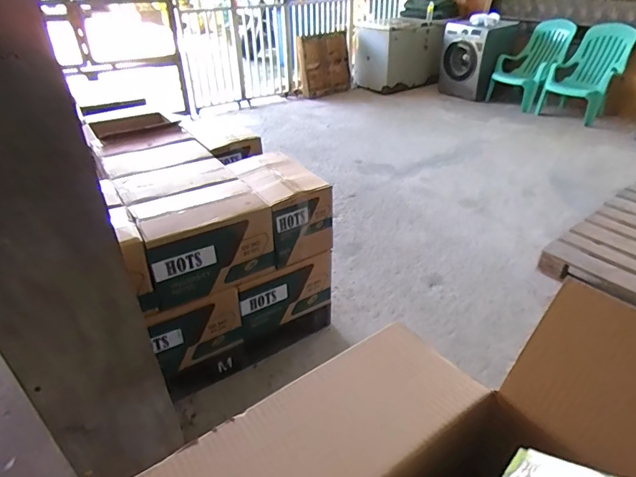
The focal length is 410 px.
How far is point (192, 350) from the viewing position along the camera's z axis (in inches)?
60.21

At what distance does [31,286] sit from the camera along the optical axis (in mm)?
840

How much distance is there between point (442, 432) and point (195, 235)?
1060 mm

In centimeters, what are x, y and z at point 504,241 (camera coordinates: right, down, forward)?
(113.1, 2.0, 250.5)

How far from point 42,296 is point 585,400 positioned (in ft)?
3.131

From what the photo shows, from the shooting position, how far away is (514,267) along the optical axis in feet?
7.590

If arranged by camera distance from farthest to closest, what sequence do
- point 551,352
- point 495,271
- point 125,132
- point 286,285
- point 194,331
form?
point 495,271 → point 125,132 → point 286,285 → point 194,331 → point 551,352

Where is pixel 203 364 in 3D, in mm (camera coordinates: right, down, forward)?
(-438, 482, 1576)

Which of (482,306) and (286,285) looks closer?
(286,285)

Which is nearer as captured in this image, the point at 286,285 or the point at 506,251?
the point at 286,285

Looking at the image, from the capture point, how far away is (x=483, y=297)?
7.003 ft

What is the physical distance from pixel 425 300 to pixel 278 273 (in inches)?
34.90

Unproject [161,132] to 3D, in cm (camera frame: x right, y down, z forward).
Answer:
(-78.0, -52.6, 205.9)

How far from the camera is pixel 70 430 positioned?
1.062 m

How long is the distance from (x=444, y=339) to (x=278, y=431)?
1531mm

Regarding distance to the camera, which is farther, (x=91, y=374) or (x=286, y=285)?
(x=286, y=285)

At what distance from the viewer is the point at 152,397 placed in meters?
1.102

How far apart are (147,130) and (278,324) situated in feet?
3.917

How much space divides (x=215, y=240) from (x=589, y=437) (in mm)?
1158

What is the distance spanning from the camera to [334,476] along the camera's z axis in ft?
1.433

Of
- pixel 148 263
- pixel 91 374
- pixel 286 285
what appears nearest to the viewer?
pixel 91 374

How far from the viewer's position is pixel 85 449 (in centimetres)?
111.9

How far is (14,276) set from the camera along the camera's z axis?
2.704 feet
